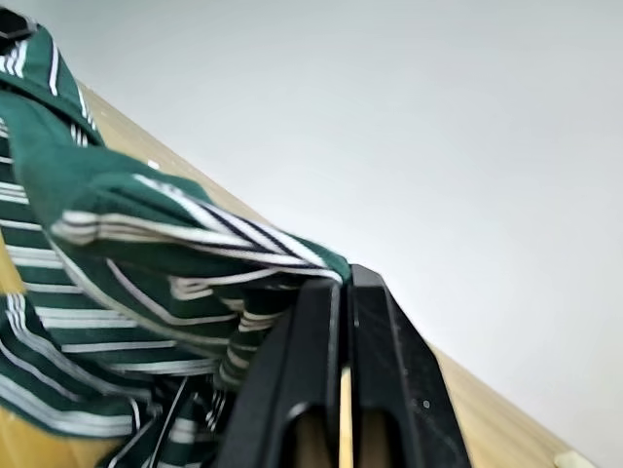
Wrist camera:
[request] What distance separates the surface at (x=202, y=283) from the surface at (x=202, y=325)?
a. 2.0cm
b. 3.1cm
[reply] b
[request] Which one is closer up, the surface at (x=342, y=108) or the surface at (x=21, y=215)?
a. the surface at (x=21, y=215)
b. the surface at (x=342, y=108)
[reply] a
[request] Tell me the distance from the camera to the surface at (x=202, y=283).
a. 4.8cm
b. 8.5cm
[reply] b
